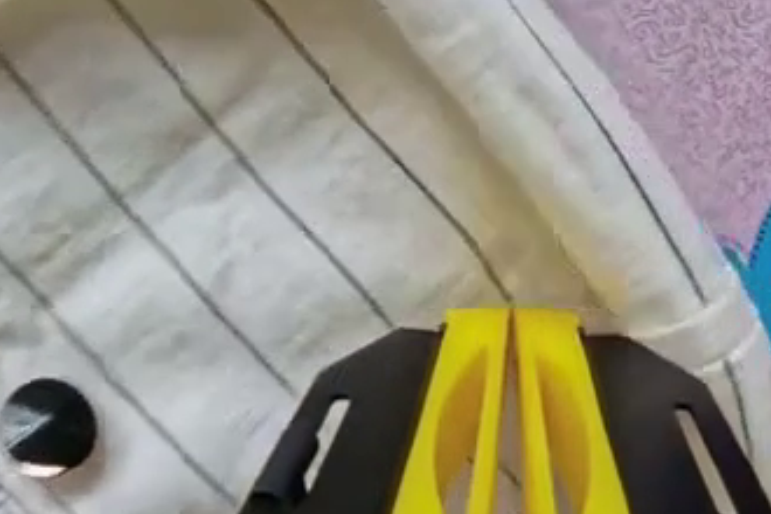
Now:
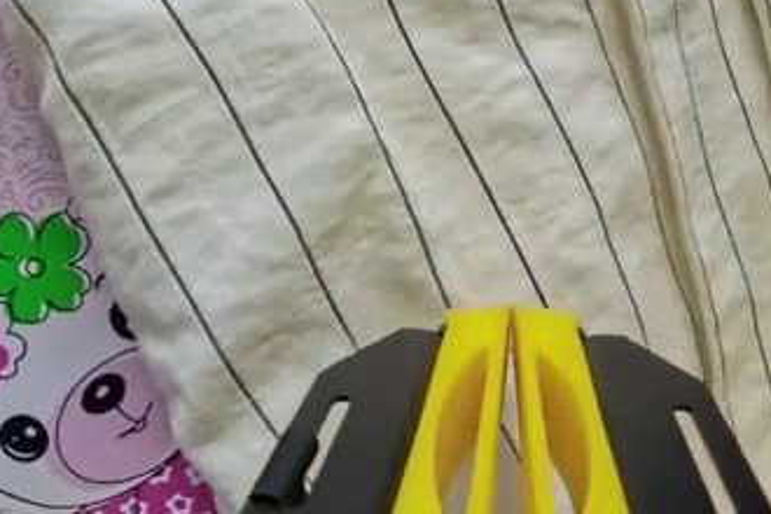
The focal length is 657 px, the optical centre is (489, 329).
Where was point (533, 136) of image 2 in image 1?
out of view
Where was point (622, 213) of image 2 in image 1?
out of view
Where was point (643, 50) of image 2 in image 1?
out of view
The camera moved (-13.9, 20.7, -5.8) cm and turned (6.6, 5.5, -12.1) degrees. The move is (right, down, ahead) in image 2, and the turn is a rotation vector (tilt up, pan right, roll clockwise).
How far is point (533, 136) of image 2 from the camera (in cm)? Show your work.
In image 1: out of view, so can't triangulate
Depth ≈ 19.6 cm
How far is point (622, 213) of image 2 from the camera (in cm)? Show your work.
In image 1: out of view, so can't triangulate
Depth ≈ 21.3 cm
